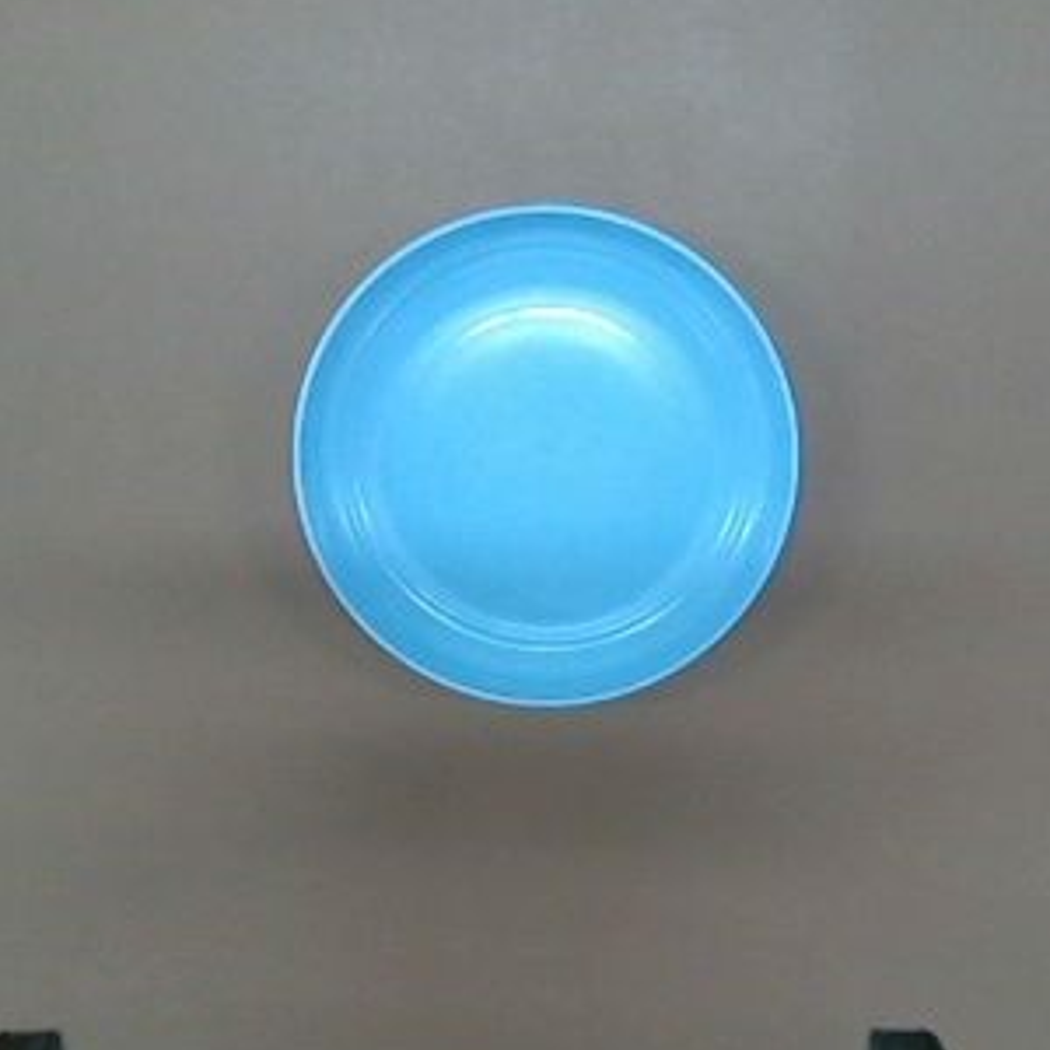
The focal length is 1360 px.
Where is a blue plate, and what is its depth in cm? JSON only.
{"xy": [540, 407], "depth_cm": 54.3}
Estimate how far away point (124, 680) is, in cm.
57.3
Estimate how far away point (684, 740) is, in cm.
57.6
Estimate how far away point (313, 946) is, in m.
0.594
